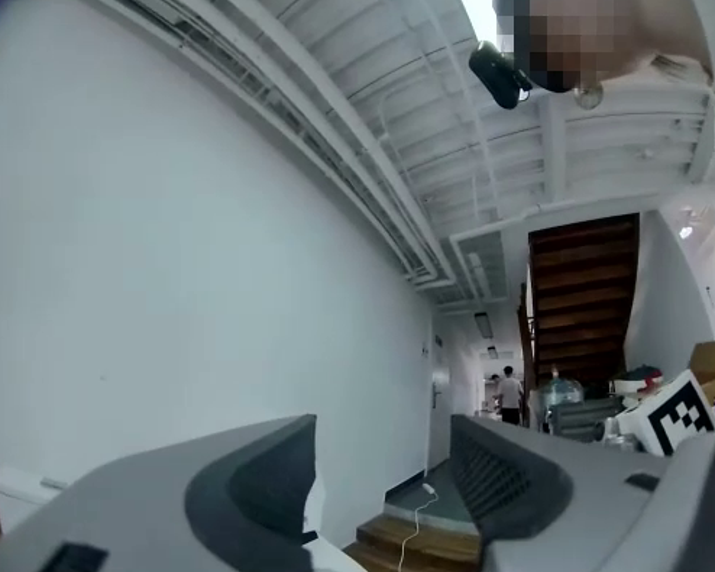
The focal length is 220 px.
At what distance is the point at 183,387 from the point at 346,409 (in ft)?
3.148

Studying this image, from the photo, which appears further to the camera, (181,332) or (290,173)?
(290,173)

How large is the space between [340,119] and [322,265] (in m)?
1.050

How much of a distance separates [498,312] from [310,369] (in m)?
3.351

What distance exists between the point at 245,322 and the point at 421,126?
1.676 m

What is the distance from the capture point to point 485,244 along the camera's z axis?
7.317 ft

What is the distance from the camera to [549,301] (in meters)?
1.960

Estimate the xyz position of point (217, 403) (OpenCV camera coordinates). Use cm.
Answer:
(-57.4, 45.2, 73.5)

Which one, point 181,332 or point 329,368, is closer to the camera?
point 181,332

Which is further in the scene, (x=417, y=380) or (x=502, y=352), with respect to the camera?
(x=502, y=352)

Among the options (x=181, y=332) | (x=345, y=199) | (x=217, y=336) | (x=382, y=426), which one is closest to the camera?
(x=181, y=332)

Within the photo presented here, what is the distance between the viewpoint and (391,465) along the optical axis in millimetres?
1482

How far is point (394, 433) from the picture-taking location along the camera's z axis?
1633mm

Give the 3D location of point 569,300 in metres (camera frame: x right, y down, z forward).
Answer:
(2.368, 0.093, 1.815)

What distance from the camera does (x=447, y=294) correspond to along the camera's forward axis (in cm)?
303.4

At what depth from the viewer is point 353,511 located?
3.394 feet

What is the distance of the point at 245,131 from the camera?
3.598ft

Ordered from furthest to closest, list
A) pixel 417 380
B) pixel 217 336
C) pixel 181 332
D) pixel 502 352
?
pixel 502 352 → pixel 417 380 → pixel 217 336 → pixel 181 332

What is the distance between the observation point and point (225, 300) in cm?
87.8

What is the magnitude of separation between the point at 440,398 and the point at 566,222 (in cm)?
262.9

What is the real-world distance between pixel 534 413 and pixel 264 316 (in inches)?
108.47

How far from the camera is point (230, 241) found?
95.3 centimetres

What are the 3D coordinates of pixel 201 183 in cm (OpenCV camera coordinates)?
(-70.7, -47.9, 86.8)
